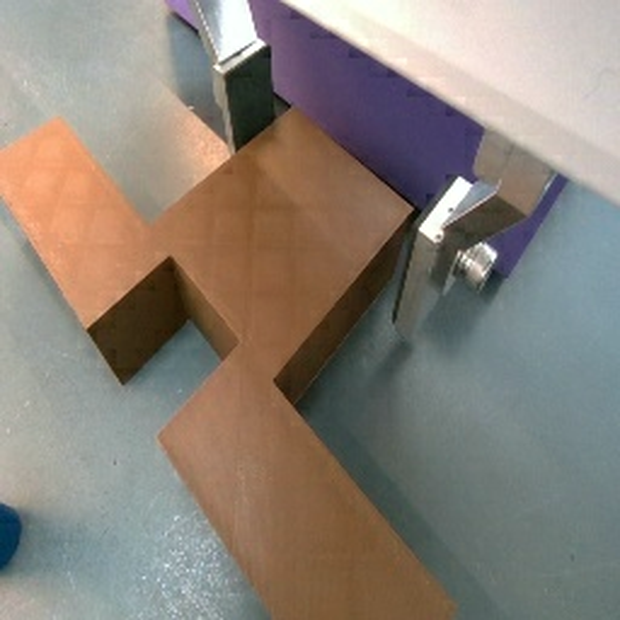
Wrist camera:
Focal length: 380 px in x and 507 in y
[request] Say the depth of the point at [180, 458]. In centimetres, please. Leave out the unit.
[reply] 9.5
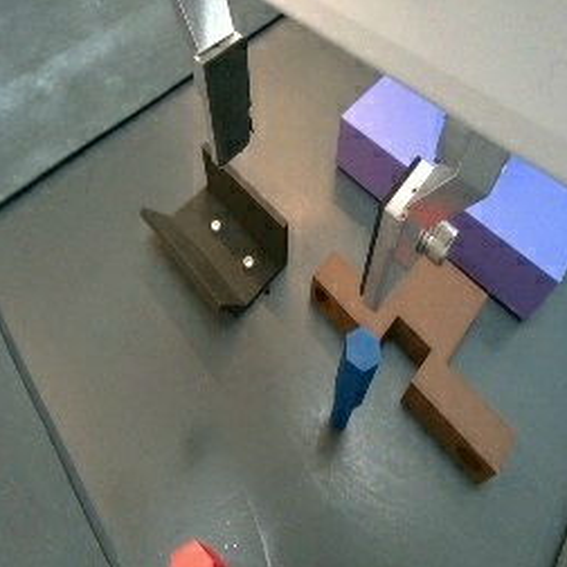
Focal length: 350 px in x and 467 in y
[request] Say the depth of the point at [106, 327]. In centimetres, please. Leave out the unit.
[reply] 32.6
